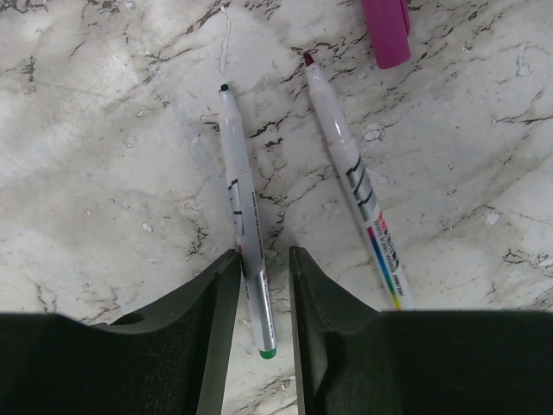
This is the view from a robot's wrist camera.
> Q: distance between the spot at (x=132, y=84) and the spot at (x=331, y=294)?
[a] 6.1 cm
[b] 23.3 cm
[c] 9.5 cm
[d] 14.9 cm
c
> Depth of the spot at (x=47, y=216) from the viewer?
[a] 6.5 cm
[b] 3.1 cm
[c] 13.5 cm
c
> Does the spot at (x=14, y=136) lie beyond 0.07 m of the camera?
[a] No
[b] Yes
b
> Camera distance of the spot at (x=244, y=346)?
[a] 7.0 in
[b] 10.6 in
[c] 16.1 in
a
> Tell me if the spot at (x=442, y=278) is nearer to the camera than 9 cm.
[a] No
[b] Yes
a
